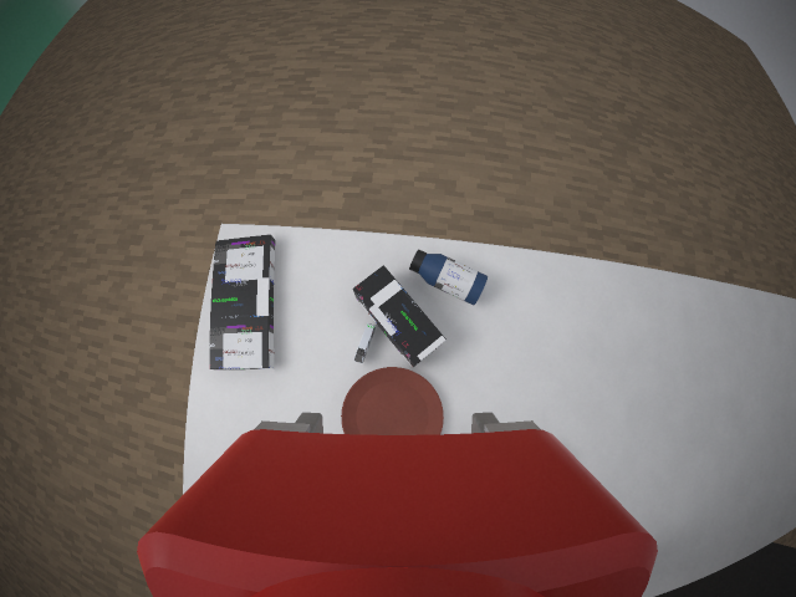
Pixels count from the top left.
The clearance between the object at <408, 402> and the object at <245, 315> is 10.4 cm.
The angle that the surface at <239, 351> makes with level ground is 0 deg.
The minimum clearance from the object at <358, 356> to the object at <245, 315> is 11.0 cm.
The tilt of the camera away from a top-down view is 14 deg.
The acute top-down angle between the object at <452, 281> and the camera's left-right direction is 26 deg.
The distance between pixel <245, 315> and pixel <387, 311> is 19.2 cm.
